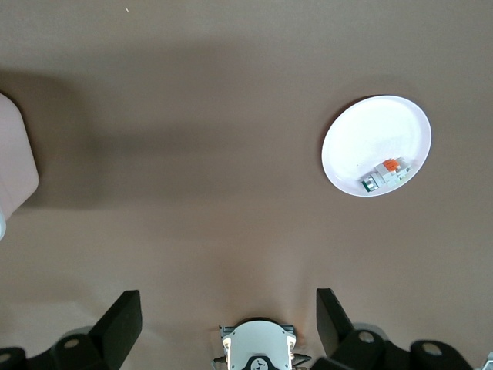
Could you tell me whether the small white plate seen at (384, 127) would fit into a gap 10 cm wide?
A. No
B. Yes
A. No
